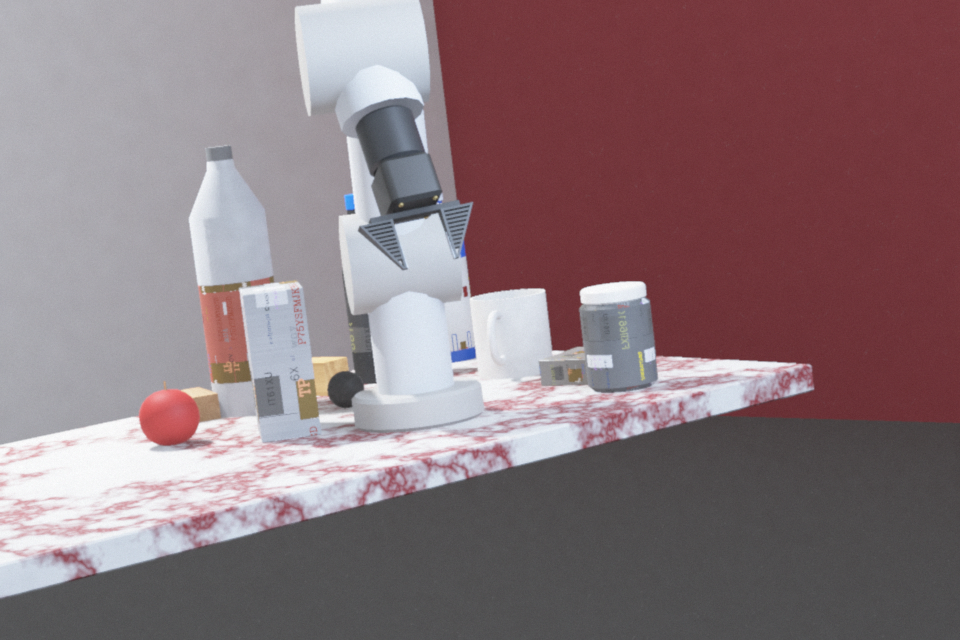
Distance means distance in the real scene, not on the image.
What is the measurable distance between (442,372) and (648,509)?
120.55 inches

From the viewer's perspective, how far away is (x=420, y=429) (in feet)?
7.394

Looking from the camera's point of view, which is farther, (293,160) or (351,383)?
(293,160)

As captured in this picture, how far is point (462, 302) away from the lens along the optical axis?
2750 millimetres

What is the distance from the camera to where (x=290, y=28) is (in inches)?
259.10

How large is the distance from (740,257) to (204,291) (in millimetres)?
3997

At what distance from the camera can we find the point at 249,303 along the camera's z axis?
2278 mm

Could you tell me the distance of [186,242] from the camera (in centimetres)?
628.6

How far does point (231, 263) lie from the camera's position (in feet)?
8.135

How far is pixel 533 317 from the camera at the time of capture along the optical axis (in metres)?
2.551

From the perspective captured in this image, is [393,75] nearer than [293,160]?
Yes

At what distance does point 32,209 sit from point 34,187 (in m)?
0.061

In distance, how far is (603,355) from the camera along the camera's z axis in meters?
2.341

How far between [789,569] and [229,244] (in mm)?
2336

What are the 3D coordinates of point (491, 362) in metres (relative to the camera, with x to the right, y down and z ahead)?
(0.014, 0.050, 2.557)

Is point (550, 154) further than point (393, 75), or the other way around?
point (550, 154)

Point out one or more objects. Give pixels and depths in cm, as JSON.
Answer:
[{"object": "jar", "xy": [618, 337], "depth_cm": 233.4}, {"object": "bottle", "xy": [228, 269], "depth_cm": 248.0}]

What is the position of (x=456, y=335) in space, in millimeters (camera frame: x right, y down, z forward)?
(-30, 20, 2747)
